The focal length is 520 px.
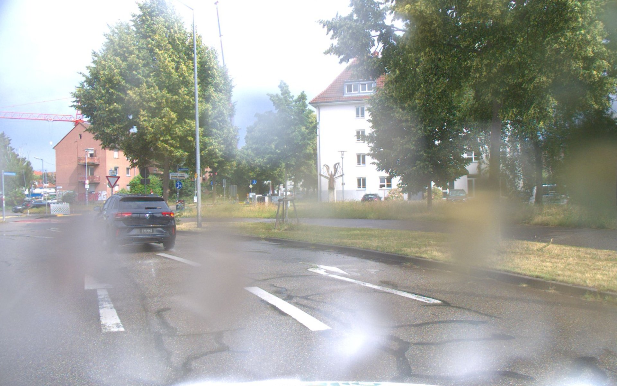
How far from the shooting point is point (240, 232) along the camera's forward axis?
66.3 ft

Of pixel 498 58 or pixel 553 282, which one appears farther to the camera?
pixel 498 58

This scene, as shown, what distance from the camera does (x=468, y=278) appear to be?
30.0 feet

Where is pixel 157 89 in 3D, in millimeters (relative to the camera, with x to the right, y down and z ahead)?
(-7306, -4450, 24282)

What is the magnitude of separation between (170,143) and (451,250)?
52.8 feet

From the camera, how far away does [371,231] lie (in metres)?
19.1

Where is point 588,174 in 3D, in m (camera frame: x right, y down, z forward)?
(15.12, -0.79, 28.49)

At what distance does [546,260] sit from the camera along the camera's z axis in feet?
34.3

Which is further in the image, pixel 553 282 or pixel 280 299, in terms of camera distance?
pixel 553 282

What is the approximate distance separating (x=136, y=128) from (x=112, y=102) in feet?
14.3

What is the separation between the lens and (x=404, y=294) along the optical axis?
306 inches

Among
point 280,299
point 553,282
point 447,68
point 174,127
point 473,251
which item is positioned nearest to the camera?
point 280,299

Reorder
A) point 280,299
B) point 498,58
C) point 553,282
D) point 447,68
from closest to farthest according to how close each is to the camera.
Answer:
1. point 280,299
2. point 553,282
3. point 498,58
4. point 447,68

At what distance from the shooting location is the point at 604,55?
34.4 ft

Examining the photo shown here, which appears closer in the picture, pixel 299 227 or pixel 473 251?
pixel 473 251

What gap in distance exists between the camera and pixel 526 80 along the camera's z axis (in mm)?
10557

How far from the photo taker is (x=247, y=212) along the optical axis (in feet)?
112

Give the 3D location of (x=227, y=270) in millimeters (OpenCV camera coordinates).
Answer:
(-1757, 1566, 10587)

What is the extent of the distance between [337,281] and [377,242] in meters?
5.87

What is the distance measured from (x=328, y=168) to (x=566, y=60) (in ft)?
165

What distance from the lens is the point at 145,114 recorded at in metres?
24.2

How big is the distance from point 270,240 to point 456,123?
11.5 m

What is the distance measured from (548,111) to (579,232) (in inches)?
259
